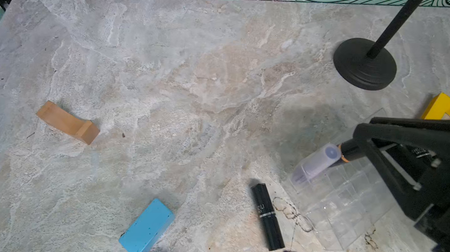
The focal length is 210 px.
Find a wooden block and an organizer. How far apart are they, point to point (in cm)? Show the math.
Wooden block: pixel (68, 122), depth ≈ 30.2 cm
Organizer: pixel (343, 210), depth ≈ 28.6 cm
Difference in the image plane ≈ 40.3 cm
Depth difference = 30.2 - 28.6 = 1.6 cm
Total distance = √(difference in the image plane² + depth difference²) = √(40.3² + 1.6²) = 40.3 cm
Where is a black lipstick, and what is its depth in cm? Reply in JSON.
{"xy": [348, 151], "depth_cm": 22.1}
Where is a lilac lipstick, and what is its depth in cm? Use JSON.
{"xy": [315, 164], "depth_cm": 24.1}
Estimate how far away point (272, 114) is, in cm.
34.3
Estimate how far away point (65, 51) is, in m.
0.365
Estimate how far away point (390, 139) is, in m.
0.172
